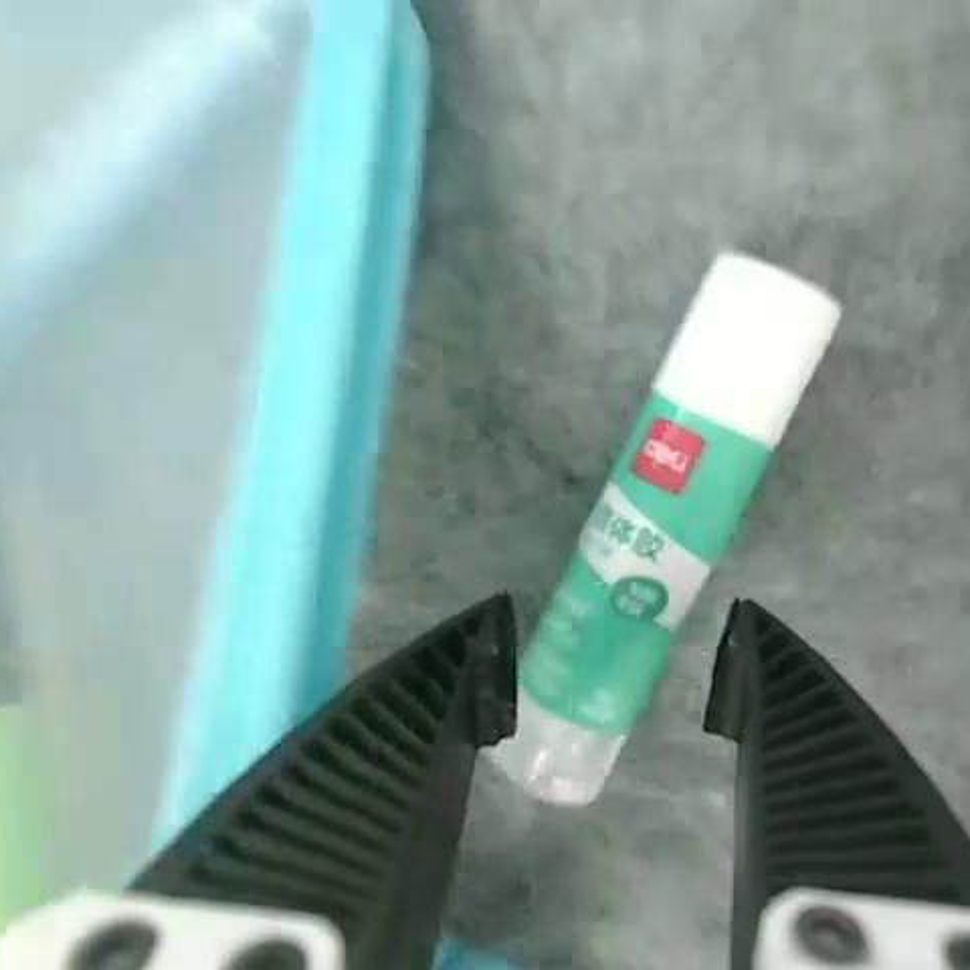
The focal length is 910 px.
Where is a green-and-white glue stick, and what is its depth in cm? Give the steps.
Pixel: (673, 518)
Edges: (525, 791), (785, 271)
Apparent span = sqrt((785 - 525)^2 + (791 - 271)^2) = 581 px
Actual span ≈ 8.5 cm
Depth = focal length * actual span / apparent span = 910 * 8.5 / 581 = 13.3 cm
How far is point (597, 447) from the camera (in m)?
0.14
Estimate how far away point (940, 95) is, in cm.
13.7
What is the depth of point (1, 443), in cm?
16.1
